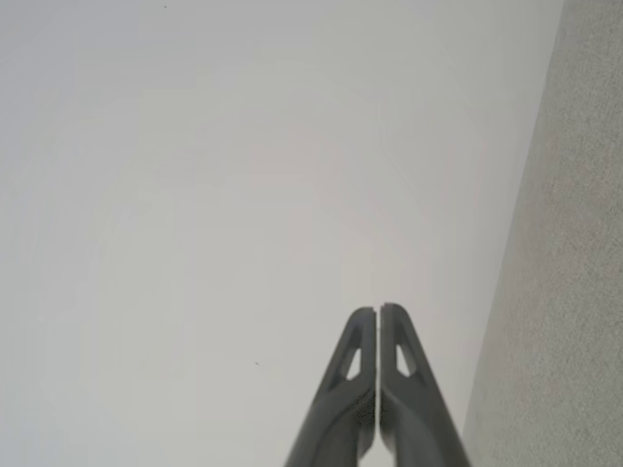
The surface at (535,280) is farther from the camera than the surface at (577,116) by 0.06 m.
Seen from the camera, the surface at (608,249) lies at a depth of 0.22 m.
The distance between the lens and the surface at (603,109) is 0.24 m.
